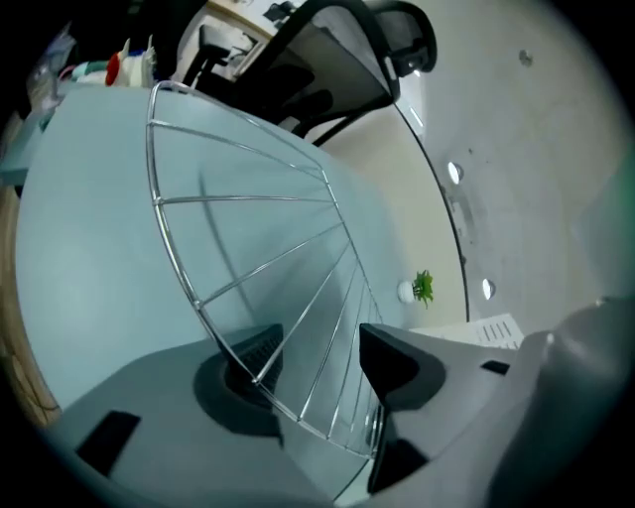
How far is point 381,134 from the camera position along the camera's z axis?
556 millimetres

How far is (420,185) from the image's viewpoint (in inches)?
20.80

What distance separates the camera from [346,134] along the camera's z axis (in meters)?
0.644

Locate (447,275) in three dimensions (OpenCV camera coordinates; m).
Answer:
(0.562, 0.107, 0.535)

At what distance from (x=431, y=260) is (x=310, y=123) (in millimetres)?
817

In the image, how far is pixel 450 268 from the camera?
1.718 ft

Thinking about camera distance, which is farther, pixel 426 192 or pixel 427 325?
pixel 427 325

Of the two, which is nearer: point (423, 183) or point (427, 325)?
point (423, 183)

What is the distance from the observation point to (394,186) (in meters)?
0.590

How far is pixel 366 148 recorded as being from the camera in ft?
2.008

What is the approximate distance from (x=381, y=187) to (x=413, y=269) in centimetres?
40.3

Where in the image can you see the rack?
(248,229)

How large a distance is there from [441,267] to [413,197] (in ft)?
1.069

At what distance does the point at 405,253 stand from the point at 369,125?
2.074 ft

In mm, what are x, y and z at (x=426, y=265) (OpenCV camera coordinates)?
(472, 64, 583)

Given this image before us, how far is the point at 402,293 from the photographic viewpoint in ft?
1.227

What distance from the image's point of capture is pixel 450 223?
1.635 feet
